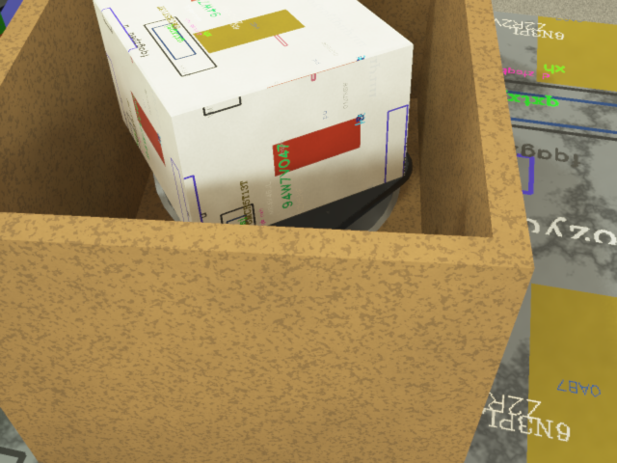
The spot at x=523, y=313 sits 16.1 inches from the camera.
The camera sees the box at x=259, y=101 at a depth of 9.7 inches.
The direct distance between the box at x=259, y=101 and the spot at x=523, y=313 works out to 9.1 inches.
